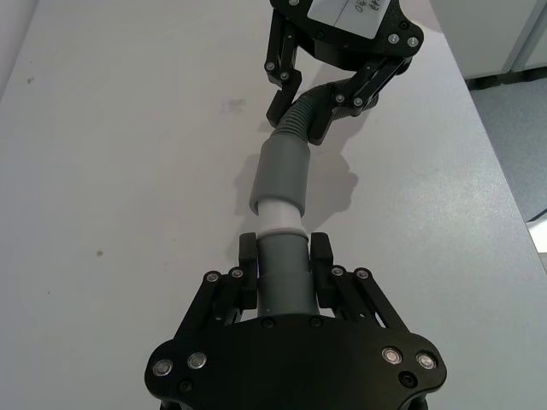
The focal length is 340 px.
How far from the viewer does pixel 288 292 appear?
0.135m

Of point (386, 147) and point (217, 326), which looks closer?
point (217, 326)

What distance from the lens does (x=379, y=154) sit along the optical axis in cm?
27.0

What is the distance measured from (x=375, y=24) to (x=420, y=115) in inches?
5.96

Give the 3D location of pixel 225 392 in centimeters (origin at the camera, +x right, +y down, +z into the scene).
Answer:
(-1.2, 4.8, 8.6)

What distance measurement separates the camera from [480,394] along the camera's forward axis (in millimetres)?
176

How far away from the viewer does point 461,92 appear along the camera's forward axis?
11.87 inches

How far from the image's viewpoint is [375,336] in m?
0.102

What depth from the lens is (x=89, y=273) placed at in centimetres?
23.3

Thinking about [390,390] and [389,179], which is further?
[389,179]

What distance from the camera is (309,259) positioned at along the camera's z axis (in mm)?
150

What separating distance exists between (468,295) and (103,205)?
0.879 feet

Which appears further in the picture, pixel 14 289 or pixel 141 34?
pixel 141 34

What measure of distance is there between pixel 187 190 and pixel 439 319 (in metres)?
0.196

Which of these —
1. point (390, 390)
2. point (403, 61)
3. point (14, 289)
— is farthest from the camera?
point (14, 289)

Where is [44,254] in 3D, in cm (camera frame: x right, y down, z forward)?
(-16.9, 3.6, 24.6)

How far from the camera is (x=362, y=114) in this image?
295mm

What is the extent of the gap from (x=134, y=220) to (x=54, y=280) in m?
0.067

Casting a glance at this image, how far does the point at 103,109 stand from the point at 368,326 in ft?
1.060

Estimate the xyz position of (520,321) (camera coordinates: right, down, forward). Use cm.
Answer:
(14.6, 6.8, 19.5)

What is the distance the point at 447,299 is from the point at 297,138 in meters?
0.135

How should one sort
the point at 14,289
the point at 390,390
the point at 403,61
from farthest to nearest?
the point at 14,289 > the point at 403,61 > the point at 390,390

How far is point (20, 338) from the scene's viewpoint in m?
0.211
